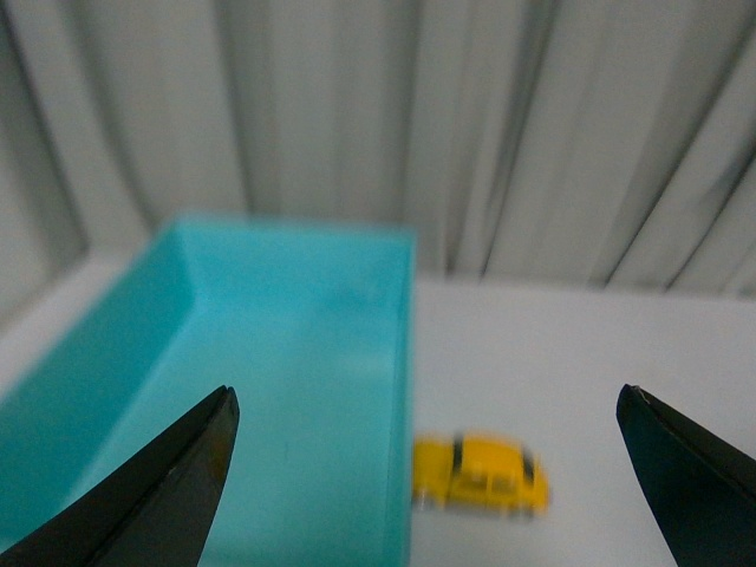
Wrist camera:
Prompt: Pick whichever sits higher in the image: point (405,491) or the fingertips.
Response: the fingertips

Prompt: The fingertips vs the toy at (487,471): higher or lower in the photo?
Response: higher

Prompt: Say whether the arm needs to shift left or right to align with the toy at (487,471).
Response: right

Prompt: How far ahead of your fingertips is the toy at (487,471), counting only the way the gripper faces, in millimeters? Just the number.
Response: 135

